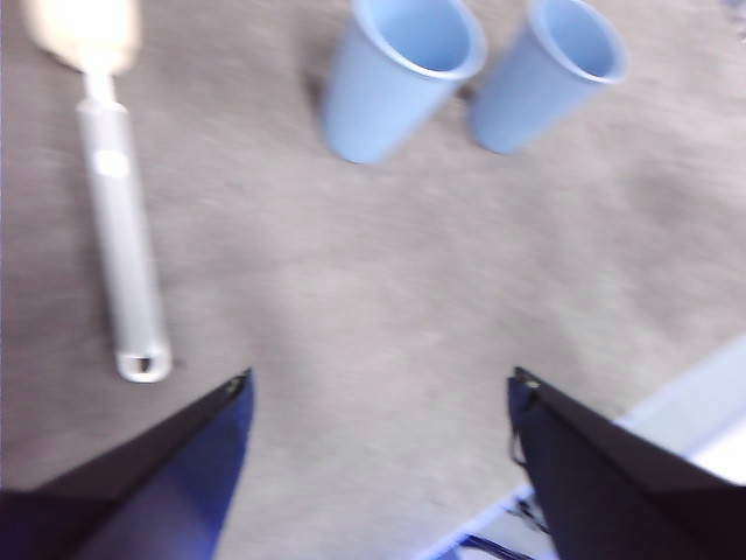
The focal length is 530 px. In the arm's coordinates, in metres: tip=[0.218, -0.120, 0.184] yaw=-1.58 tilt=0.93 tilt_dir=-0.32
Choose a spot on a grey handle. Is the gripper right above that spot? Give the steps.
Grey handle: at (141, 341)
Where the gripper would land: (255, 489)
Error right in the image ≈ -0.070 m
Error up in the image ≈ 0.068 m
Image right, in the arm's axes = (cos(yaw), sin(yaw)) = (cos(-1.58), sin(-1.58)) = (-0.009, -1.000)
Image up, in the arm's axes = (-sin(yaw), cos(yaw)) = (1.000, -0.009)
Move = error right × image right + error up × image up = -0.070 × (-0.009, -1.000) + 0.068 × (1.000, -0.009) = (0.069, 0.069) m
Target = tip + move = (0.218, -0.120) + (0.069, 0.069) = (0.287, -0.051) m
Distance to move = √(0.069² + 0.069²) = 0.098 m
Lined up (within 0.02 m)? 0.098 ≥ 0.02, so no
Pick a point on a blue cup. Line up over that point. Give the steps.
Blue cup: at (377, 88)
Where the gripper would land: (255, 489)
Error right in the image ≈ 0.033 m
Error up in the image ≈ 0.217 m
Image right, in the arm's axes = (cos(yaw), sin(yaw)) = (cos(-1.58), sin(-1.58)) = (-0.009, -1.000)
Image up, in the arm's axes = (-sin(yaw), cos(yaw)) = (1.000, -0.009)
Move = error right × image right + error up × image up = 0.033 × (-0.009, -1.000) + 0.217 × (1.000, -0.009) = (0.217, -0.035) m
Target = tip + move = (0.218, -0.120) + (0.217, -0.035) = (0.435, -0.155) m
Distance to move = √(0.217² + (-0.035)²) = 0.220 m
Lined up before the move (within 0.02 m)? 0.220 ≥ 0.02, so no
